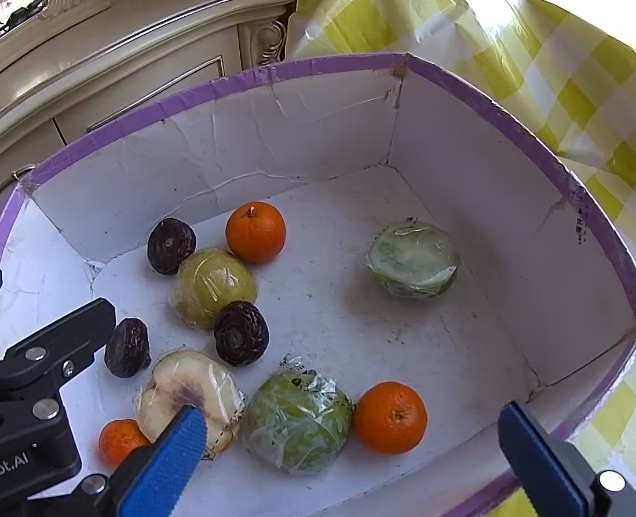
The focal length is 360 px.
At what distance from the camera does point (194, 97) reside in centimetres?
22.0

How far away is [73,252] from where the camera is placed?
248mm

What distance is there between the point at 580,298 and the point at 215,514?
25.5cm

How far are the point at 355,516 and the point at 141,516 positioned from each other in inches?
4.32

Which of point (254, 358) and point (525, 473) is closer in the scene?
point (525, 473)

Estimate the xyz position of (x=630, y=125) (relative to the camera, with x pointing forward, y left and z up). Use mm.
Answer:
(317, -404, 201)

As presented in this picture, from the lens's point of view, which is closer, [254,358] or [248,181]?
[254,358]

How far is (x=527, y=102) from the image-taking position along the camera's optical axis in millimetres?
317

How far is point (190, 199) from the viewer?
0.280 m

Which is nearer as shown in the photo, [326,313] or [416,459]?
[416,459]

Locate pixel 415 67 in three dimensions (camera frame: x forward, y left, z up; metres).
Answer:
(0.236, -0.068, 0.146)

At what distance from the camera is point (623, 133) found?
334 millimetres

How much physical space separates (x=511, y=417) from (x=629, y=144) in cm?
49.0

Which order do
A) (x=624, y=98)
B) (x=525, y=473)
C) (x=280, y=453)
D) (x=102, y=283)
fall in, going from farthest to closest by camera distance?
(x=624, y=98) → (x=102, y=283) → (x=280, y=453) → (x=525, y=473)

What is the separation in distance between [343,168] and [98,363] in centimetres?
26.2

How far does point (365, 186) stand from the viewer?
314 millimetres

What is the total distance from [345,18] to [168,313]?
265 mm

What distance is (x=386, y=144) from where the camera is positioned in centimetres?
30.7

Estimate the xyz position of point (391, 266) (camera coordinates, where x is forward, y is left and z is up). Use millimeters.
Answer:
(225, -47, -5)

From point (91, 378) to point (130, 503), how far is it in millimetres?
203

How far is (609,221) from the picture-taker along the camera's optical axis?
139 mm

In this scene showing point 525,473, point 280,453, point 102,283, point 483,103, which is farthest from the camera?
point 102,283

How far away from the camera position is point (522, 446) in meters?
0.077
